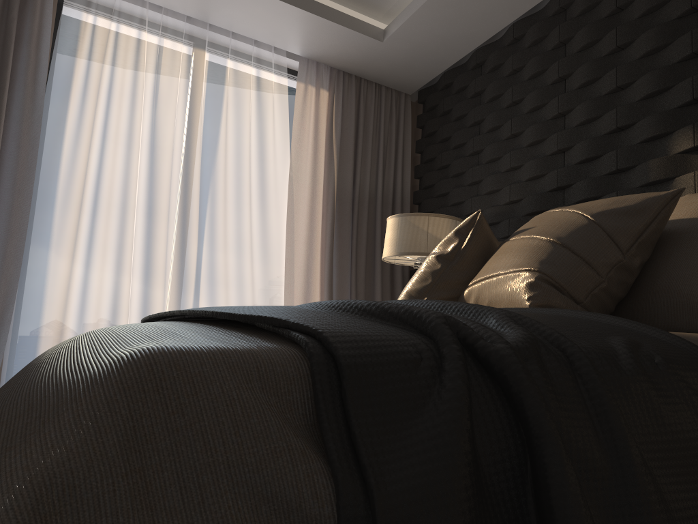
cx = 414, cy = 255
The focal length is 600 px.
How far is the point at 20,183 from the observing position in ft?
10.0

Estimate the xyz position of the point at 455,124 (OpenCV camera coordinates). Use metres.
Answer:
(0.28, -0.91, 4.13)

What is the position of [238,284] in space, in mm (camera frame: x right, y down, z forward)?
(-1116, 182, 3800)

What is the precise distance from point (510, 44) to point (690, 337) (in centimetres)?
294

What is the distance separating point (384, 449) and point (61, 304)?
324 cm

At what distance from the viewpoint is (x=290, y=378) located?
522 mm

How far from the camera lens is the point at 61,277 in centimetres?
317

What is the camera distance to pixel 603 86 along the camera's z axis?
9.52 ft

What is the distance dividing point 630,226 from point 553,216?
226mm

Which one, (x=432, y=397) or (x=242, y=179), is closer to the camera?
(x=432, y=397)

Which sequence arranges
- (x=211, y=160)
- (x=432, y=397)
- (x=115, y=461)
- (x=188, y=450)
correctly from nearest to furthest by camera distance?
(x=115, y=461), (x=188, y=450), (x=432, y=397), (x=211, y=160)

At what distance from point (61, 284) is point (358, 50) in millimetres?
2312

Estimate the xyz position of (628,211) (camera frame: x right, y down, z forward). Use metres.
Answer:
(0.57, -0.12, 1.60)

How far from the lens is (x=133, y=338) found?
0.68 meters

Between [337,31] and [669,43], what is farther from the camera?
[337,31]

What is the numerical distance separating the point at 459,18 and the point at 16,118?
2469mm

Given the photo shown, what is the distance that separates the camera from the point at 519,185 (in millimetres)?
3392

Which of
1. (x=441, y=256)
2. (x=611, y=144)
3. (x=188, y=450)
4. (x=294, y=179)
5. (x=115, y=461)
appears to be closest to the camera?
(x=115, y=461)

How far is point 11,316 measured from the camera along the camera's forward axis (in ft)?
9.75

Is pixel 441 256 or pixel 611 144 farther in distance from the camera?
pixel 611 144

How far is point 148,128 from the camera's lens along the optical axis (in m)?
3.59

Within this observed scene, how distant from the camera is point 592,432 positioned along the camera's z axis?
616 mm

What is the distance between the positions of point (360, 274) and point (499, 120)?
1.45 meters
